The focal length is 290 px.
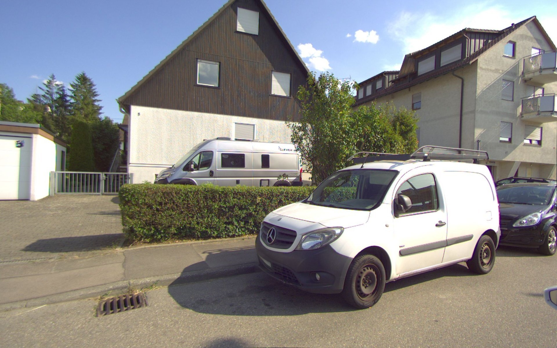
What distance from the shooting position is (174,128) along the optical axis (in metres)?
13.3

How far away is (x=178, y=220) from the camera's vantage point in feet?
18.0

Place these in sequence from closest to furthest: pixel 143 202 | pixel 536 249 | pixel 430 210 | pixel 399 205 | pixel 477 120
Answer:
pixel 399 205, pixel 430 210, pixel 143 202, pixel 536 249, pixel 477 120

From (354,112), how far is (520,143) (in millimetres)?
19268

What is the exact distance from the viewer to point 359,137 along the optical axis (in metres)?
8.63

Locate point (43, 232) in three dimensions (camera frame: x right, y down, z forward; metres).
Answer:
(-5.05, 1.15, 6.08)

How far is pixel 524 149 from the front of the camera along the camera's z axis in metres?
20.7

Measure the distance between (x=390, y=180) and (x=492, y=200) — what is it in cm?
256

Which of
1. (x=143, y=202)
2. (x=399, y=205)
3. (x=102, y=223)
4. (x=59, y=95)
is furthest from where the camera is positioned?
(x=59, y=95)

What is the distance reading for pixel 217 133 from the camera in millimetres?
13973

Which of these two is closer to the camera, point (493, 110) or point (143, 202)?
point (143, 202)

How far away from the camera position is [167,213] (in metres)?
5.31

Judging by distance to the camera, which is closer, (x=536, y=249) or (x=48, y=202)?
(x=536, y=249)

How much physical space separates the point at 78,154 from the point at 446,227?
19109mm

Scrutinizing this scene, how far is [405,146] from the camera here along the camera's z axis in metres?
10.4

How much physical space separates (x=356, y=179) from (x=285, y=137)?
33.4 feet

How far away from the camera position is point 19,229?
244 inches

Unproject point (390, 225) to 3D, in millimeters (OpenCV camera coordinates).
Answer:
(1335, 582, 3486)

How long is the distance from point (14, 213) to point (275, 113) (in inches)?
429

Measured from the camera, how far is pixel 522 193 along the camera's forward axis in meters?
8.33

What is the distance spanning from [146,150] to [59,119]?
6650 cm

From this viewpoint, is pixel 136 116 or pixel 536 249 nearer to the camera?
pixel 536 249

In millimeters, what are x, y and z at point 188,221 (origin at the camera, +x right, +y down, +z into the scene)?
(-1799, 861, 5594)
